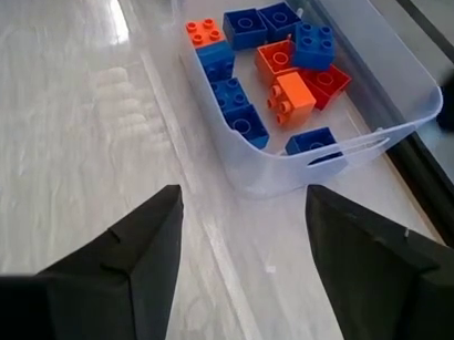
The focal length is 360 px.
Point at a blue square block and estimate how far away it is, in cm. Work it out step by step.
Location: (244, 26)
Opposite edges: (224, 32), (265, 25)
Size in pixels = √((265 - 224)² + (32 - 25)²) = 42 px
Actual size ≈ 3.8 cm
Depth = focal length · actual size / size in pixels = 360 · 3.8 / 42 = 32.6 cm
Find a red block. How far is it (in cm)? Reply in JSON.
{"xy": [328, 82], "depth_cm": 30.1}
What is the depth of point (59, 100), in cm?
30.9
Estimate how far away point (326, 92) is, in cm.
29.7
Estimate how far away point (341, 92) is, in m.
0.304
